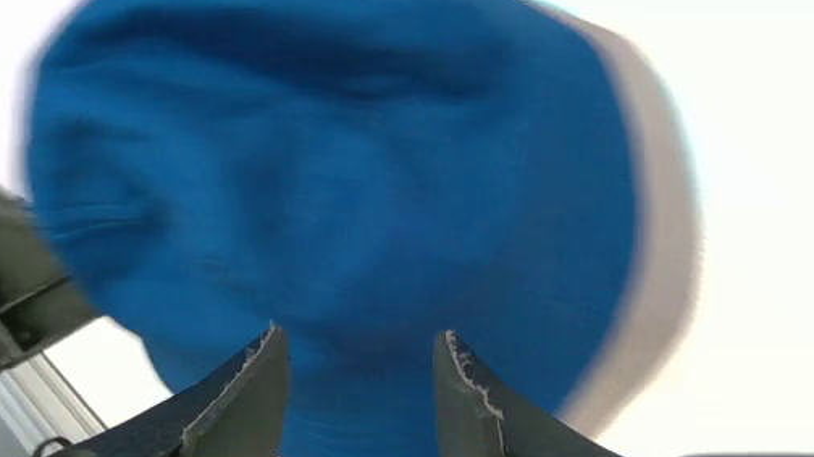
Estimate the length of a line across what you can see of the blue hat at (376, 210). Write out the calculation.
True size ≈ 20.1 cm
Opposite edges: (74, 14), (594, 352)
Size in the image = √((594 − 74)² + (352 − 14)²) = 620 px
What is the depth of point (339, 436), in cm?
22.5
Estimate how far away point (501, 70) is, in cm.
20.0
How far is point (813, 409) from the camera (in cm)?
27.5
